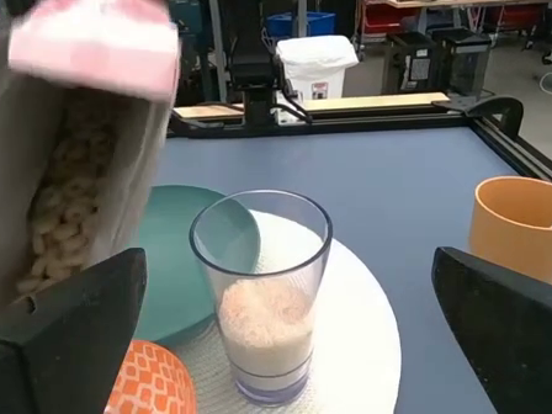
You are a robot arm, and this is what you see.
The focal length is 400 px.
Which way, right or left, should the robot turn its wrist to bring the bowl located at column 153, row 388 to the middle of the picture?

Left.

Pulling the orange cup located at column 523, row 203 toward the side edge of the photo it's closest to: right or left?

Right.

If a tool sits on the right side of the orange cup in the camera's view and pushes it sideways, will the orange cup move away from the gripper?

No.

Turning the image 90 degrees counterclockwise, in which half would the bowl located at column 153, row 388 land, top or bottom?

Bottom.

